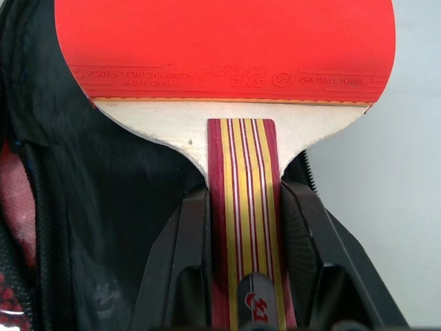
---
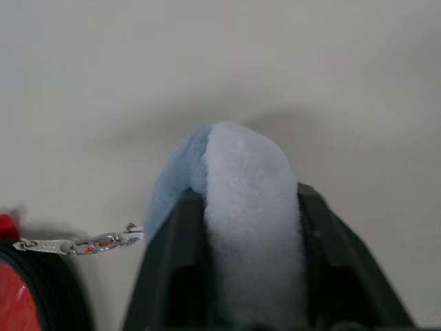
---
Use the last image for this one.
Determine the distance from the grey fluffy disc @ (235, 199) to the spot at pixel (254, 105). around 6.7 cm
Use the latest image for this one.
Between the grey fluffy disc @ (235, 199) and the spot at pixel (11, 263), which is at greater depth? the spot at pixel (11, 263)
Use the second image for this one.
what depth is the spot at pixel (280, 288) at around 6.4 cm
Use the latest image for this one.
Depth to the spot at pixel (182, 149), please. around 9.8 cm
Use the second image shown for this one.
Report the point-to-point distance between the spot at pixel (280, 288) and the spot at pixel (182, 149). around 5.6 cm
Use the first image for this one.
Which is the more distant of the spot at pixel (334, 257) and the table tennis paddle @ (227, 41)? the table tennis paddle @ (227, 41)
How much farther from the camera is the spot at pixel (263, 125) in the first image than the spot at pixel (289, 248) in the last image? 3.2 cm
